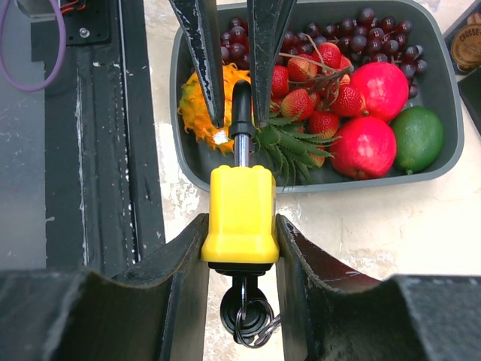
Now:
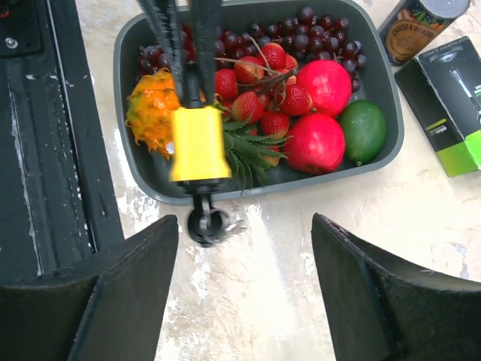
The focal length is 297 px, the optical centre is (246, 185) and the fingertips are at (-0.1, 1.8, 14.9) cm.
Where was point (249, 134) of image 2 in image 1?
[297, 131]
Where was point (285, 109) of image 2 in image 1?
[336, 109]
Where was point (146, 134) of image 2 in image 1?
[195, 122]
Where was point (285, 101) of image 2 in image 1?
[336, 101]
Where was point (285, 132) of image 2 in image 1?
[334, 133]
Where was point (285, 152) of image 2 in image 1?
[332, 152]
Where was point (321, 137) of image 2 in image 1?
[371, 140]
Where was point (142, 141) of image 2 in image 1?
[191, 129]
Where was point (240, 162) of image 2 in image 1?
[284, 158]
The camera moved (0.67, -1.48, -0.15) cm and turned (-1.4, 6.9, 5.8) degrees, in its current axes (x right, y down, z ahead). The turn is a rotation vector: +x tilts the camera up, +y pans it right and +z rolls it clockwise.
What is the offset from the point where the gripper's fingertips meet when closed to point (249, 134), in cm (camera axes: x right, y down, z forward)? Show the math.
Match in image 1: (297, 131)
Lens distortion: small
With the camera's turn undone = (297, 131) rotated by (1.4, -6.9, -5.8) degrees = (255, 121)
Disparity in y = 121 - 134 = -13 px
Pixels from centre = 121 - 185 = -64 px
Depth = (focal length · move down - pixels from centre · move ahead) / disparity = (297 · (-1.48) - (-64) · (-0.15)) / (-13) = (-439.56 - 9.6) / (-13) = -449.16 / (-13) = 34.6 cm
Right of the camera ≈ 0.4 cm
Down from the camera ≈ -5.8 cm
Offset = (right, down, depth) - fingertips = (0.4, -5.8, 34.6) - (-0.1, 1.8, 14.9) = (0.5, -7.6, 19.7) cm
Between the fingers? no
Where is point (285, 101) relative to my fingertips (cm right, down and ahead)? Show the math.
Match in image 1: (336, 101)
Lens distortion: small, but the parallax is too slight for a reliable depth
Depth by eye ≈ 34.7 cm
Right of the camera = (x - centre x) · depth / focal length = (285 - 246) · 34.7 / 297 = 4.6 cm
Down from the camera = (y - centre y) · depth / focal length = (101 - 185) · 34.7 / 297 = -9.8 cm
Offset = (right, down, depth) - fingertips = (4.6, -9.8, 34.7) - (-0.1, 1.8, 14.9) = (4.7, -11.6, 19.8) cm
Between the fingers? no
